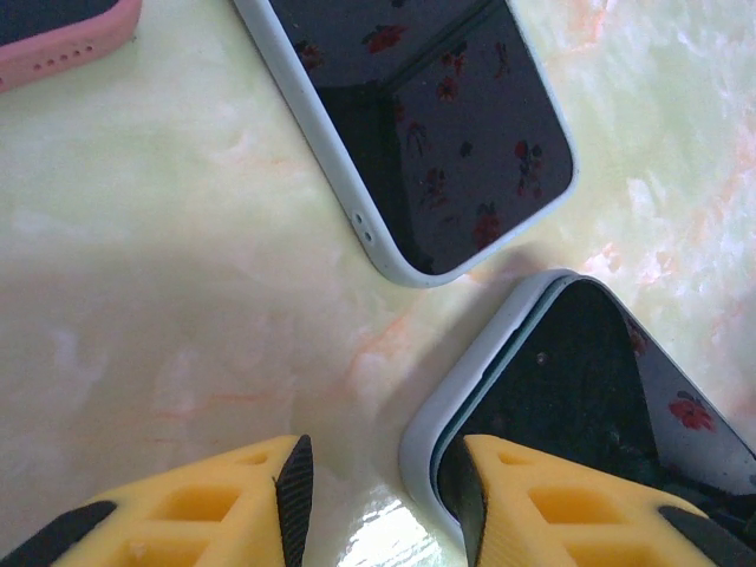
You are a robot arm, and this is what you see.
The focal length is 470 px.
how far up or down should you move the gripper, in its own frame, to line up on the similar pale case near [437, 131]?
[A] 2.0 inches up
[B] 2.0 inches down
[A] 2.0 inches up
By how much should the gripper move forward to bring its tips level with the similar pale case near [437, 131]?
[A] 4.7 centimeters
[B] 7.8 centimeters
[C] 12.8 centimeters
[A] 4.7 centimeters
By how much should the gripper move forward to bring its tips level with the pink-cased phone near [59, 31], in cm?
1.7 centimeters
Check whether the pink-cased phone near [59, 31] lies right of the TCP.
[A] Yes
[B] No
[B] No
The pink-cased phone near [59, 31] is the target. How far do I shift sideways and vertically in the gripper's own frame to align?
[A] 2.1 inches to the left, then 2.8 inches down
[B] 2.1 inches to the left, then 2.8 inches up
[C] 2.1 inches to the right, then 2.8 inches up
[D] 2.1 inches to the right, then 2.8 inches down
[B] 2.1 inches to the left, then 2.8 inches up
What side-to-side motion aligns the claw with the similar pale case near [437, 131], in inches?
0.5 inches to the right
